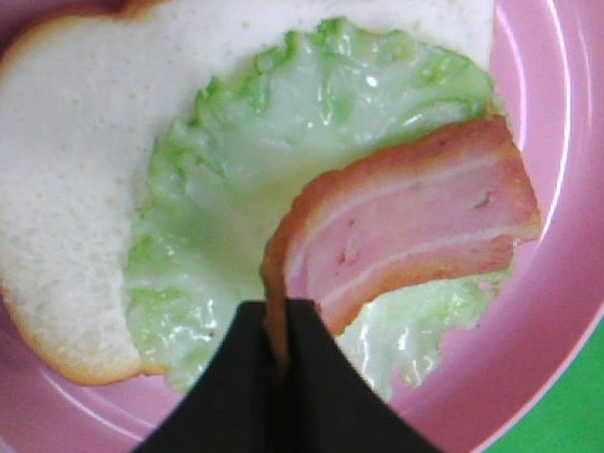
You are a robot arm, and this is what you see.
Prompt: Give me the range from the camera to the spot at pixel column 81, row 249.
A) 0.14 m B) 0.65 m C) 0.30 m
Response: A)

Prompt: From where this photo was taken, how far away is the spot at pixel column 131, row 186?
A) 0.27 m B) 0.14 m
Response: B)

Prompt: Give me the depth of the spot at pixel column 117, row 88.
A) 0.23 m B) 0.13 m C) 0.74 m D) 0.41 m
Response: B)

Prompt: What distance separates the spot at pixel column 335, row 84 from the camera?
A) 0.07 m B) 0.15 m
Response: B)

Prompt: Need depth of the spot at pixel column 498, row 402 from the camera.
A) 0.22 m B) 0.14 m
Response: A)

